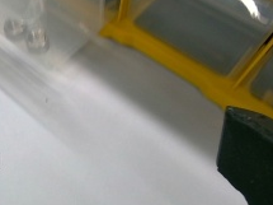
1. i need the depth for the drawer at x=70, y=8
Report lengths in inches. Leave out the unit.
7.7
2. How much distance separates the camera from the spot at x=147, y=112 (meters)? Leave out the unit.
0.252
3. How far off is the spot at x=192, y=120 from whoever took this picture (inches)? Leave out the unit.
10.0
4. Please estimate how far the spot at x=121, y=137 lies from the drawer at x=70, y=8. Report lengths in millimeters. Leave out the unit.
111
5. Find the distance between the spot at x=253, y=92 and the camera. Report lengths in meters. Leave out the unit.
0.247
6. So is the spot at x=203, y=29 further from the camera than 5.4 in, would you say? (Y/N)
Y.
